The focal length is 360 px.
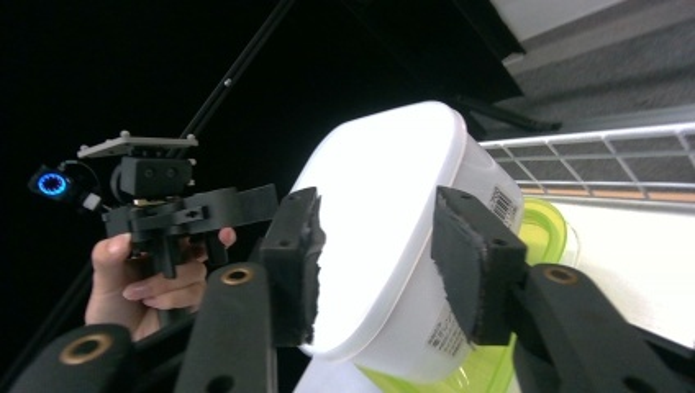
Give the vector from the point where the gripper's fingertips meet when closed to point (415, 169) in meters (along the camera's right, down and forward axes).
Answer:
(0.018, -0.017, 0.025)

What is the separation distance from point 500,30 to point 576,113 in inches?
24.95

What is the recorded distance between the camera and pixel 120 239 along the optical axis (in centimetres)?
24.7

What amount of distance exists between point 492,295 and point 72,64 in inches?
46.88

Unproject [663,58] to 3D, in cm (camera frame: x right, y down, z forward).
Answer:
(102.8, -44.9, 115.2)

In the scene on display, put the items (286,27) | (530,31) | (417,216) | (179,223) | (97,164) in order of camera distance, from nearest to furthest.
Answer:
(417,216)
(179,223)
(97,164)
(286,27)
(530,31)

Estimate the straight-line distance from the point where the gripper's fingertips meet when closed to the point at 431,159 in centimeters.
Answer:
3.7

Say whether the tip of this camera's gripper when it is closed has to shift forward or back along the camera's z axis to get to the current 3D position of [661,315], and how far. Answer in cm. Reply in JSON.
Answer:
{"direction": "forward", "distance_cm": 3.5}

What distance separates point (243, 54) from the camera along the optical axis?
110.3 cm

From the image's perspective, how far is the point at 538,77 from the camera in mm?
1536

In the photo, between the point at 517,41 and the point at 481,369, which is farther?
the point at 517,41

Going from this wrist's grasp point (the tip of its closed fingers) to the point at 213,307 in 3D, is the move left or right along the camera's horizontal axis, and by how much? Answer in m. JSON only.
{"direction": "left", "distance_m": 0.032}

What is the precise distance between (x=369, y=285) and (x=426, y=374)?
0.153ft

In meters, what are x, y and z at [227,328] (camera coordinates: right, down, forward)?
(-0.019, 0.021, 0.057)

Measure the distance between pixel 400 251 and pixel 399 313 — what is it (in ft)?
0.109

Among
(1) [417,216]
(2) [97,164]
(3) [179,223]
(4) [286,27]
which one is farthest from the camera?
(4) [286,27]

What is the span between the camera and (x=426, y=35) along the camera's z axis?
1293 millimetres

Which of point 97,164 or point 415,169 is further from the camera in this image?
point 97,164

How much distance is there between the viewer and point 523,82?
159.1 cm

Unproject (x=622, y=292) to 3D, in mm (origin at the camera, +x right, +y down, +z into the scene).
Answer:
(126, 44, 162)

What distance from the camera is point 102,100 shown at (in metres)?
0.965

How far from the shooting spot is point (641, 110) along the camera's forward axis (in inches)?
43.42

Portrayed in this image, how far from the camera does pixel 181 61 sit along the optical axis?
104.3cm

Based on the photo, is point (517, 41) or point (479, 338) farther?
point (517, 41)

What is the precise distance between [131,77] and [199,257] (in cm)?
94.8

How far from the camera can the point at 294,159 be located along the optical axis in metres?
1.231

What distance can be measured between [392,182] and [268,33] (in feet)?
3.730
